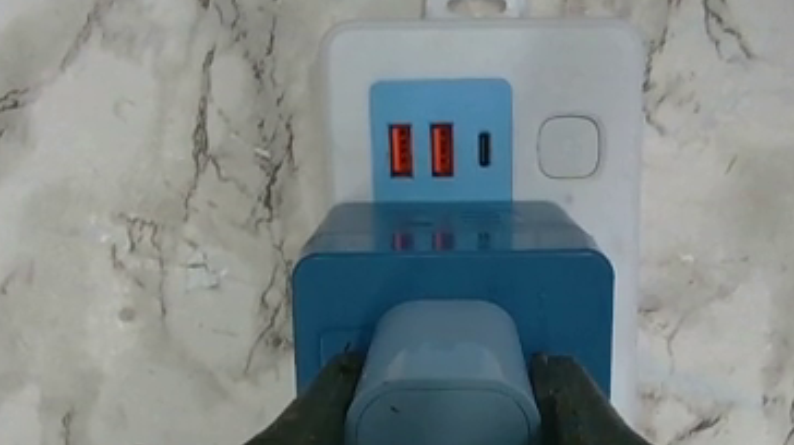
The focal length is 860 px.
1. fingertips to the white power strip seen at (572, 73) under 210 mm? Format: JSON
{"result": true}
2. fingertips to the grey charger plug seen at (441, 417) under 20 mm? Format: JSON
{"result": false}
